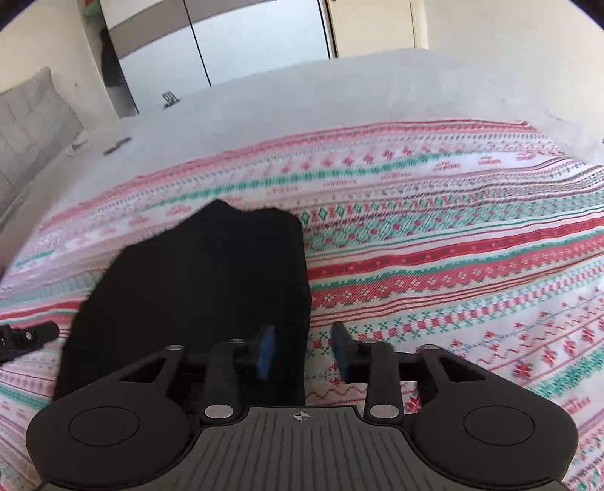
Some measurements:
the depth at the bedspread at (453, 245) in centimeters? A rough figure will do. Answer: Depth: 23 centimeters.
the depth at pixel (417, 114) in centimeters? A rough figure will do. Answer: Depth: 45 centimeters.
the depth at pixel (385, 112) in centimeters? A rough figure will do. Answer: Depth: 47 centimeters.
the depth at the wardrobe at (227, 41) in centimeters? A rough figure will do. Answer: Depth: 142 centimeters.
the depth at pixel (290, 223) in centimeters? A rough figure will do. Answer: Depth: 27 centimeters.
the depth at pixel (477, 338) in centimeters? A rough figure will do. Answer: Depth: 17 centimeters.
